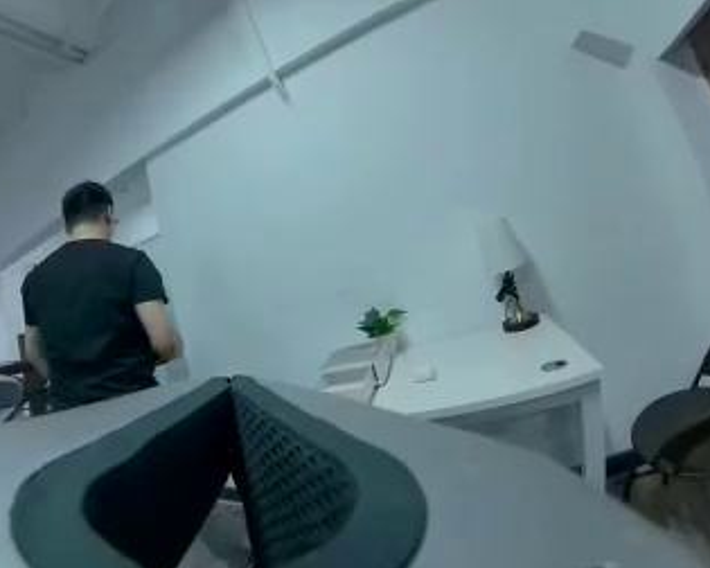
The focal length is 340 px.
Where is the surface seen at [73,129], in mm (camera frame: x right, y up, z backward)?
(-2213, 1207, -1902)

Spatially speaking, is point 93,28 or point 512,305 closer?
point 512,305

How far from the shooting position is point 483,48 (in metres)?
1.28

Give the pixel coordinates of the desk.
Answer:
(497,361)

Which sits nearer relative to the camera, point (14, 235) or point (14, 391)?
point (14, 391)

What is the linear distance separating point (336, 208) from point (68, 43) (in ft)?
8.72

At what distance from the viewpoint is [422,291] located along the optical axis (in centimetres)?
146.9

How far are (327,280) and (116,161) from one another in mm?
1671

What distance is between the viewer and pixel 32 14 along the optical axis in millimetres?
1195

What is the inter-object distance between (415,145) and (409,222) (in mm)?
321

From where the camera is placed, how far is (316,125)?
4.913 feet

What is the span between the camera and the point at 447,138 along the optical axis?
1.37m

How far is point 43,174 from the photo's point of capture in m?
2.07

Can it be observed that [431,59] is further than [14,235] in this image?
No

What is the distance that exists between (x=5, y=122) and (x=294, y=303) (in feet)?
12.21

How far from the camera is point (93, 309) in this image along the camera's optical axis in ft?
2.68

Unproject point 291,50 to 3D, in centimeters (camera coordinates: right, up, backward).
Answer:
(-24.4, 114.1, -142.4)

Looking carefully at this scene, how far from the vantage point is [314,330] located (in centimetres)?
160.7
